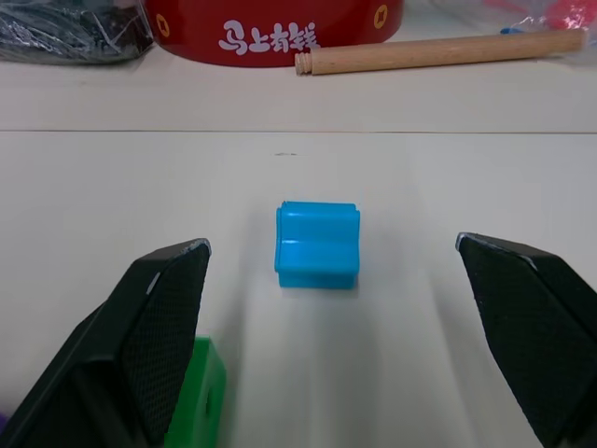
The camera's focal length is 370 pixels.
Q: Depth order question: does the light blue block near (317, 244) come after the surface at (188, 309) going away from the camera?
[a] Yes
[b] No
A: a
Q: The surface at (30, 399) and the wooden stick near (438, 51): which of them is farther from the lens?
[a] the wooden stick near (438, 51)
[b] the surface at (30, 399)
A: a
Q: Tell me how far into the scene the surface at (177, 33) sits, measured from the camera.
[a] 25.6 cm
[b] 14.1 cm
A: a
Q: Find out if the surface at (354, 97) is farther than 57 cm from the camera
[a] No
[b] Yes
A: a
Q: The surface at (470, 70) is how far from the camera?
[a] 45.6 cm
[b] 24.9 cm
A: b
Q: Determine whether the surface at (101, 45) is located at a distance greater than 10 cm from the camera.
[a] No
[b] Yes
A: b
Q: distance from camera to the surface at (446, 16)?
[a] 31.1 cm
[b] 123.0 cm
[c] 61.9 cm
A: a
